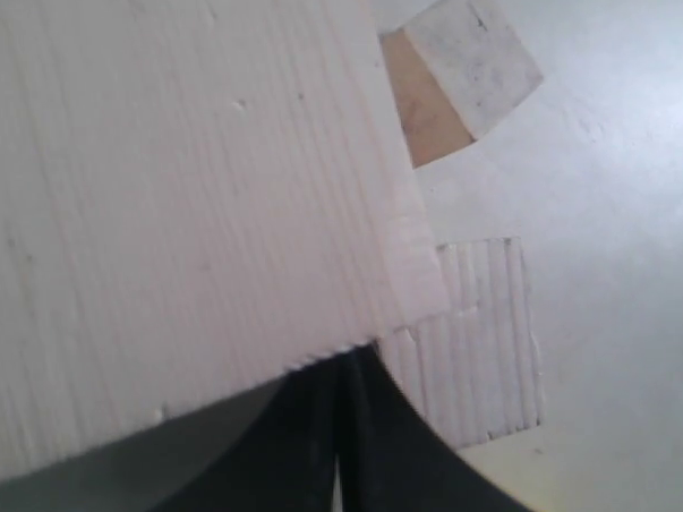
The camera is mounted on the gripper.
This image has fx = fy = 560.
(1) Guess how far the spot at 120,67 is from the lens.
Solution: Approximately 7.8 cm.
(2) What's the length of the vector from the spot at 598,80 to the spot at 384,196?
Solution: Approximately 19.6 cm.
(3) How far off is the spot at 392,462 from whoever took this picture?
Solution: Approximately 7.3 cm.
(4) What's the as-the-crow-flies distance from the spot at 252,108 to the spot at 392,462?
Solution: Approximately 5.5 cm.
